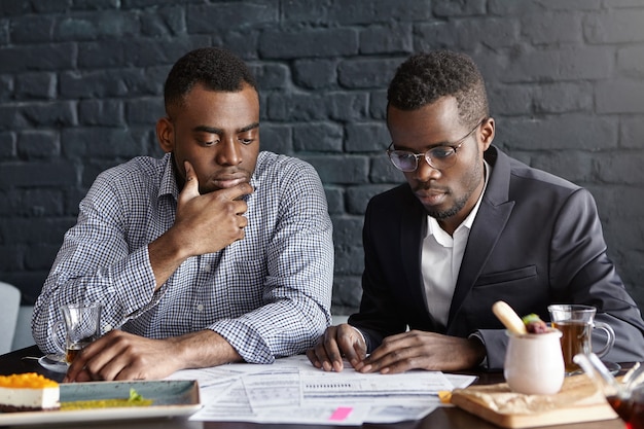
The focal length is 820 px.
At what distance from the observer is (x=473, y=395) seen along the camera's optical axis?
1342 millimetres

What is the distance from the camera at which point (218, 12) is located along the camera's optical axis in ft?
8.93

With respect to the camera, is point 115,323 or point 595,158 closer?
point 115,323

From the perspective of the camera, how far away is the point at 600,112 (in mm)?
2494

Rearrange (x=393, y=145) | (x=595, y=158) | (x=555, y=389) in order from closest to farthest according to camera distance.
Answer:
(x=555, y=389)
(x=393, y=145)
(x=595, y=158)

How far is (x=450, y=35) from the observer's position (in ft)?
8.44

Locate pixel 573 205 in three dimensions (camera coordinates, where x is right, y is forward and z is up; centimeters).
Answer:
(61, 198, 2)

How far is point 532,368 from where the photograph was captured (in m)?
1.35

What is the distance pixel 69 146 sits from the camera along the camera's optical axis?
2838 millimetres

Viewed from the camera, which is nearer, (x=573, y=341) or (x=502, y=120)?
(x=573, y=341)

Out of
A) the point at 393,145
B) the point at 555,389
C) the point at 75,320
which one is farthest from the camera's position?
the point at 393,145

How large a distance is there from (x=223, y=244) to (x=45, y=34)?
50.2 inches

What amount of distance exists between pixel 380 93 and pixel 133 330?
3.53ft

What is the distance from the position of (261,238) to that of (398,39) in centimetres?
84

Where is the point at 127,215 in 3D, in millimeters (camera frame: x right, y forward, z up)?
(-539, 2271, -3)

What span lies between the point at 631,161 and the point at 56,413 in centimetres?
187

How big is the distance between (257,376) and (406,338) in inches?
12.3

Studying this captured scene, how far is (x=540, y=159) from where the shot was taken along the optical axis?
254cm

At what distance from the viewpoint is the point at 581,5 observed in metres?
2.49

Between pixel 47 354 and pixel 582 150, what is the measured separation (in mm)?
1639

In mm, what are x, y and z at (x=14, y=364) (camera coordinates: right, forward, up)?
(-672, 1797, -329)

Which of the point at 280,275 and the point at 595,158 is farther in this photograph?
the point at 595,158

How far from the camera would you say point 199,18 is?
2736 mm
